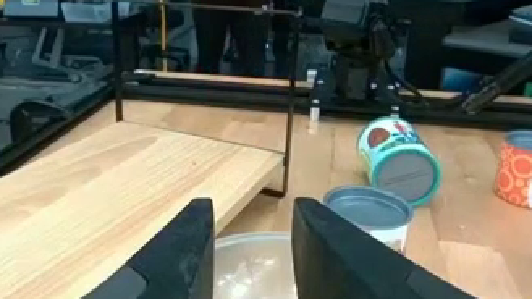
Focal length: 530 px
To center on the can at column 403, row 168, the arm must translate right.
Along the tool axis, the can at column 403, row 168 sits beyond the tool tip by 34 cm.
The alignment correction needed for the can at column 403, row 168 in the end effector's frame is 17 cm to the right and 14 cm down.
